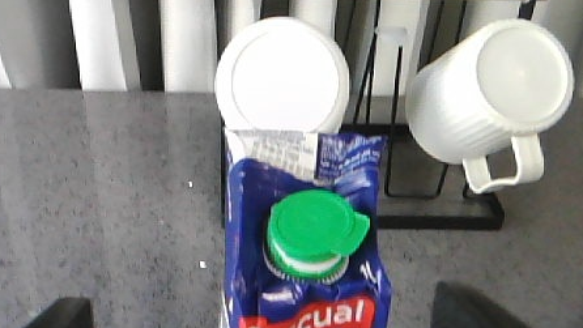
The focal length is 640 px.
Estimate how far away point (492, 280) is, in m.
0.47
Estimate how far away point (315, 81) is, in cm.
39.7
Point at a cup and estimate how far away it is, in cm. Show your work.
Location: (497, 88)
Edge pixels: (434, 156), (570, 61)
Apparent size = √((570 − 434)² + (156 − 61)²) = 166 px
Physical size ≈ 11.2 cm
Distance = focal length × physical size / apparent size = 640 × 11.2 / 166 = 43.2 cm
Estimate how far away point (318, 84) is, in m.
0.40
